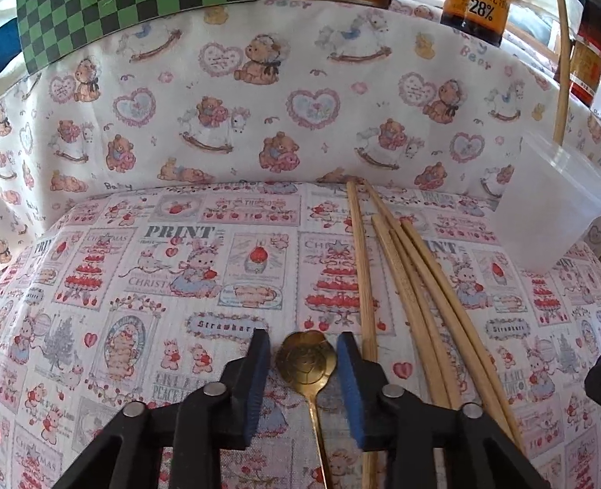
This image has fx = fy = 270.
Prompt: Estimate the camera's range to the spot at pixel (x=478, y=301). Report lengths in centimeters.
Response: 14.8

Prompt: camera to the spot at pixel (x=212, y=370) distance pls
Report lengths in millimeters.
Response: 116

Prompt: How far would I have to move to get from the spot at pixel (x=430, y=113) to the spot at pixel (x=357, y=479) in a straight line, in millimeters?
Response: 229

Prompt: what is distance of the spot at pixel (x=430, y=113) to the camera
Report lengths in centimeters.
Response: 17.1

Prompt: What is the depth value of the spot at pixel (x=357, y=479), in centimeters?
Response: 8.2

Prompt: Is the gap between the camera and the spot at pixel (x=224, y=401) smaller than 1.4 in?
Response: no

